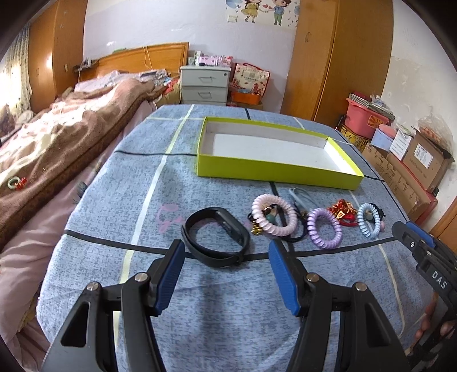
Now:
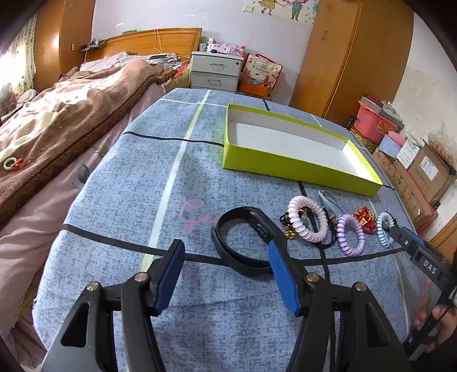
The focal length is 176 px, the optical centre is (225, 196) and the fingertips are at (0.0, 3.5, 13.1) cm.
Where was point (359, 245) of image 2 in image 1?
[335, 237]
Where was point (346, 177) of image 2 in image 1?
[324, 174]
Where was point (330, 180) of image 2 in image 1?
[305, 178]
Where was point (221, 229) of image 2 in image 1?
[192, 227]
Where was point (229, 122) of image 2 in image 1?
[206, 134]
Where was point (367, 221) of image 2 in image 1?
[345, 214]
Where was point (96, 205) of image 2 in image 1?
[91, 213]
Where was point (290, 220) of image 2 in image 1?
[253, 216]
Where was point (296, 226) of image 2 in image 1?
[259, 221]
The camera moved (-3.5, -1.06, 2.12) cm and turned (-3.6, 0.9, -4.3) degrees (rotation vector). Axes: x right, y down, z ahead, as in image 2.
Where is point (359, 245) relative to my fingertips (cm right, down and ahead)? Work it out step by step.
In image 1: (335, 237)
Lens distortion: too large to triangulate
Depth ≈ 15.7 cm
Right of the camera ≈ 15.8 cm
Down from the camera ≈ 5.7 cm
From the fingertips = (right, down, depth) − fingertips = (15.8, 5.7, 15.7) − (0.0, 3.5, 13.1) = (15.8, 2.2, 2.6) cm
Would closing now pinch that exact spot? no
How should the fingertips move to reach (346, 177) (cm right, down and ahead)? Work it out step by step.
In image 1: (324, 174)
Lens distortion: too large to triangulate
Depth ≈ 20.4 cm
Right of the camera ≈ 17.0 cm
Down from the camera ≈ -2.7 cm
From the fingertips = (right, down, depth) − fingertips = (17.0, -2.7, 20.4) − (0.0, 3.5, 13.1) = (17.0, -6.2, 7.3) cm
Would closing now pinch that exact spot? no
